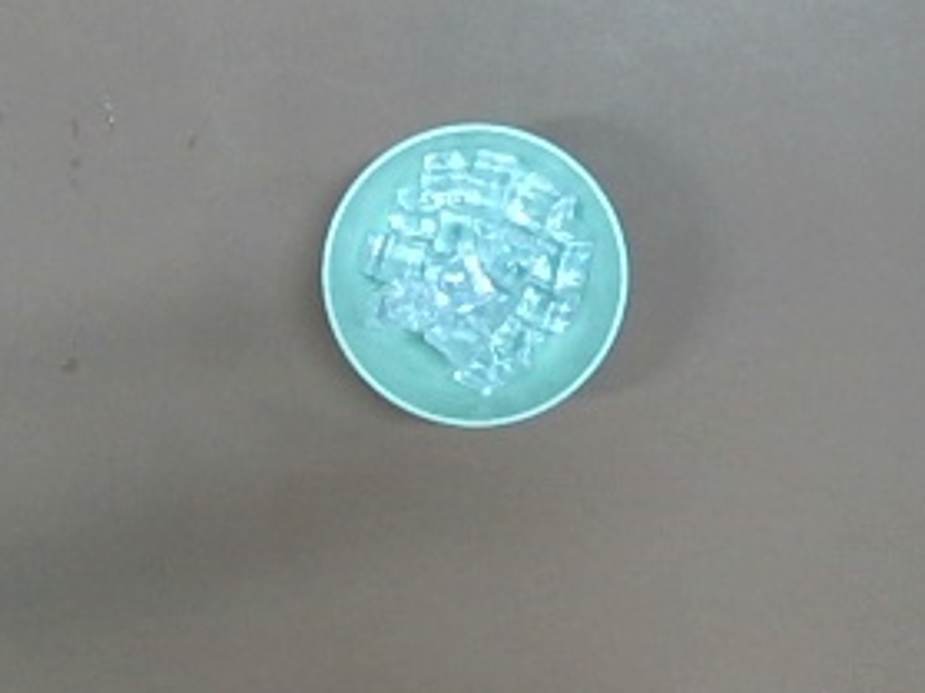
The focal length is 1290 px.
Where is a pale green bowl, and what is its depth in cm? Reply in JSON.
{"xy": [346, 296], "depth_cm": 58.1}
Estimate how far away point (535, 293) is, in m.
0.589
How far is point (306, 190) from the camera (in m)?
0.610
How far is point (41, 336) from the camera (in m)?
0.619
